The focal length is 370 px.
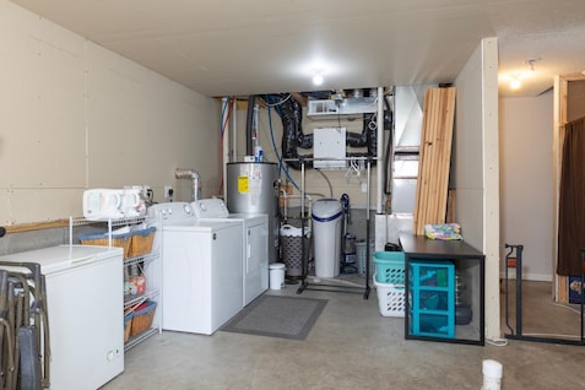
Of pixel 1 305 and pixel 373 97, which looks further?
pixel 373 97

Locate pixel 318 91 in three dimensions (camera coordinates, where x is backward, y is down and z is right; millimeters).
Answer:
(-4815, -1349, 339)

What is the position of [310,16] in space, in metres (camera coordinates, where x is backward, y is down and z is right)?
(-2.62, -1.27, 0.13)

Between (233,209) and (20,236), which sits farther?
(233,209)

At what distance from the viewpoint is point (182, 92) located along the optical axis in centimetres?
441

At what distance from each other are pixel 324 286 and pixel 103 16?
11.4 ft

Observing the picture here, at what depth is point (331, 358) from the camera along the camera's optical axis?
2682 millimetres

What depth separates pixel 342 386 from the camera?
2.31 m

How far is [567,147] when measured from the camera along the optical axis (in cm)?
403

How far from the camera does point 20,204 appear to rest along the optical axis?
2508 mm

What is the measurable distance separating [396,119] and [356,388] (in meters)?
3.23

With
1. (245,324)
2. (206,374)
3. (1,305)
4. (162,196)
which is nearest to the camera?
(1,305)

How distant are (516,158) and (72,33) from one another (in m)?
5.10

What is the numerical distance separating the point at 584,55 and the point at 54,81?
4.49 meters

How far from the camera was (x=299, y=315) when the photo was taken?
140 inches

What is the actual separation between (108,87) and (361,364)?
302 cm

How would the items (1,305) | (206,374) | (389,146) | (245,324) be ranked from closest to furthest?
1. (1,305)
2. (206,374)
3. (245,324)
4. (389,146)

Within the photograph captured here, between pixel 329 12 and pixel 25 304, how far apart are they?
2467 millimetres

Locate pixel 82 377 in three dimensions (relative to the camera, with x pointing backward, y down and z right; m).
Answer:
(-2.19, 1.04, -1.20)

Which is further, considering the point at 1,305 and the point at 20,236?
the point at 20,236

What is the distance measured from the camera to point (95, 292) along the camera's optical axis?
2.27 metres

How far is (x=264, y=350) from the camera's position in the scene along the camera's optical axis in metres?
2.83

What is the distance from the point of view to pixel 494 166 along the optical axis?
298 cm
